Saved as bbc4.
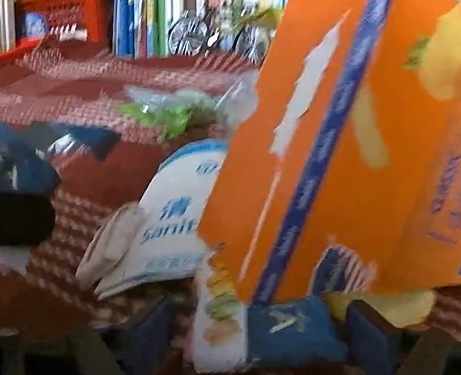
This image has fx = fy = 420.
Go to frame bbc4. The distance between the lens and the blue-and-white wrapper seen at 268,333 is 14.3 centimeters.
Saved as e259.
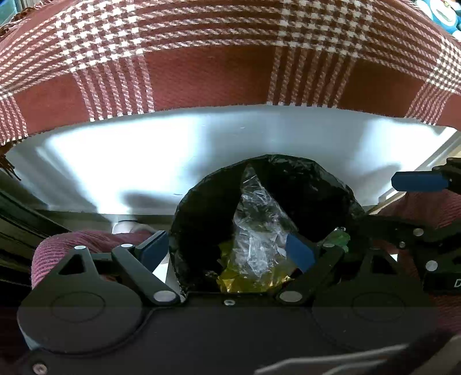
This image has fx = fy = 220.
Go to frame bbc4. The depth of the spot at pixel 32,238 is 12.6 centimeters.
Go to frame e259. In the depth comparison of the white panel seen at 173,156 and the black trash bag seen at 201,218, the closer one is the black trash bag.
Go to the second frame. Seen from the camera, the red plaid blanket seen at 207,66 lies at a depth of 17.9 centimeters.
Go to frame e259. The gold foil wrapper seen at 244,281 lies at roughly 32.1 centimeters from the camera.
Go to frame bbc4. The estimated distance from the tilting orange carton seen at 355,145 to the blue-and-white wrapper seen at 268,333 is 7.1 centimeters.
